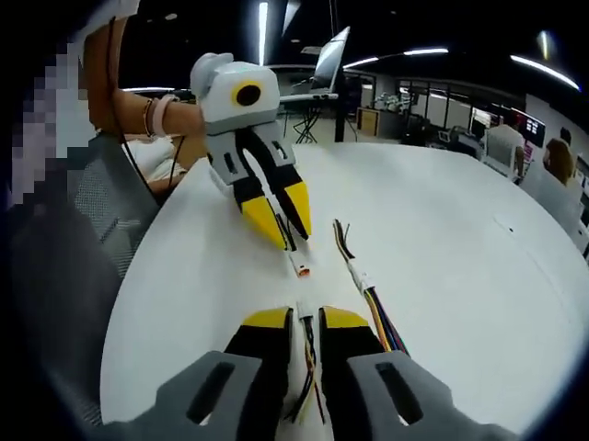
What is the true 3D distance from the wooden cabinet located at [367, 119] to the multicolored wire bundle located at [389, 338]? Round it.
~180 inches
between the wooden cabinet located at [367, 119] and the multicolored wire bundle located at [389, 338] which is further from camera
It would be the wooden cabinet.
